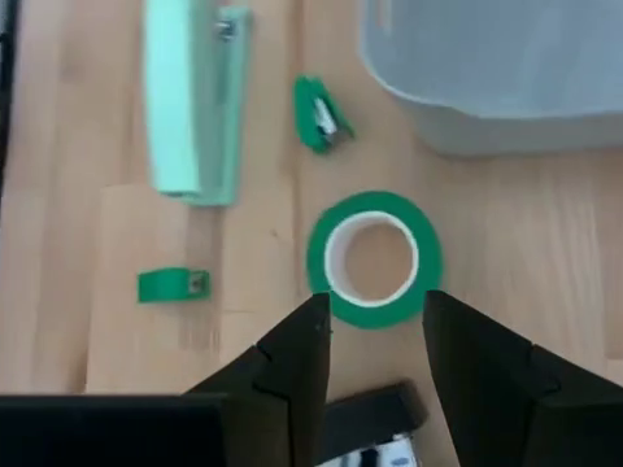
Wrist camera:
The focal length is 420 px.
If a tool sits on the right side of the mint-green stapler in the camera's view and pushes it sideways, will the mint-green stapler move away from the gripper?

Yes.

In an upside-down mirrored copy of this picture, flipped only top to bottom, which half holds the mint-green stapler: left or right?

Left.

